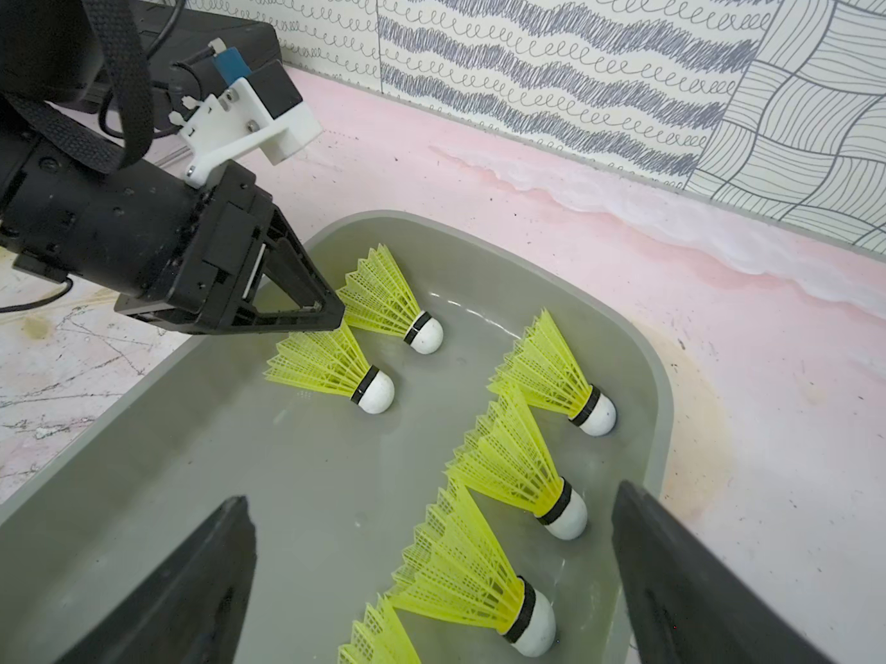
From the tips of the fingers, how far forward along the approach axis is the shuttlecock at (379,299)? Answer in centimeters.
The shuttlecock at (379,299): 20.3 centimeters.

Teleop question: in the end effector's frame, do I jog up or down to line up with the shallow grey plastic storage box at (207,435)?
The gripper should go down.

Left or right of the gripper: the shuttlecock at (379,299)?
Easy: left.

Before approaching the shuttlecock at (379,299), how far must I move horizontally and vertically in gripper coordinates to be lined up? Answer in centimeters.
Go 3.9 centimeters to the left and 6.6 centimeters down.

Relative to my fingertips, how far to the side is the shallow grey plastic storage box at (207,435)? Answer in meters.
I'd say 0.146 meters to the left.

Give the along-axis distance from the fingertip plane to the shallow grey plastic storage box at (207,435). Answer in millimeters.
141 millimeters ahead.

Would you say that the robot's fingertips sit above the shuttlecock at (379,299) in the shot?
No.

